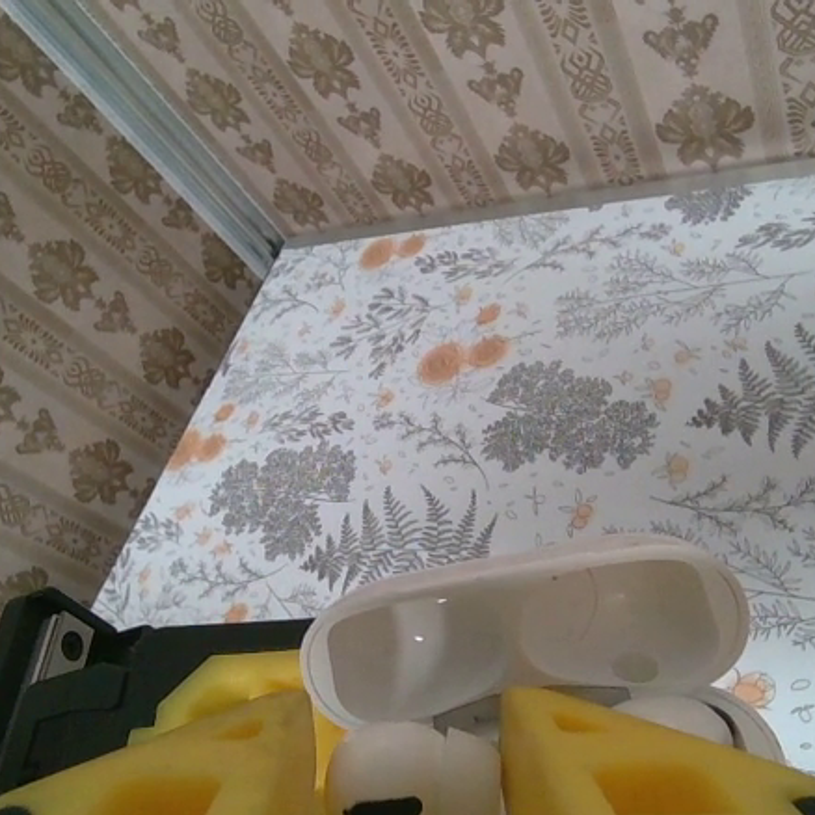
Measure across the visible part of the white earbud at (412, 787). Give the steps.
Real span ~ 2.1 cm
Edge pixels: (324, 791), (499, 784)
Span in pixels = sqrt((499 - 324)**2 + (791 - 784)**2) = 175 px
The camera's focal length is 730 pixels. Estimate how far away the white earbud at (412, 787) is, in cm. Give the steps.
Distance from the camera = focal length * real span / span in pixels = 730 * 2.1 / 175 = 8.8 cm
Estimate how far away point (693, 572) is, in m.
0.101
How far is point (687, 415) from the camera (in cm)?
44.4
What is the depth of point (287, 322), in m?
0.724
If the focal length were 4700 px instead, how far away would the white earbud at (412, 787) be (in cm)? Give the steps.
Distance from the camera = focal length * real span / span in pixels = 4700 * 2.1 / 175 = 56.4 cm
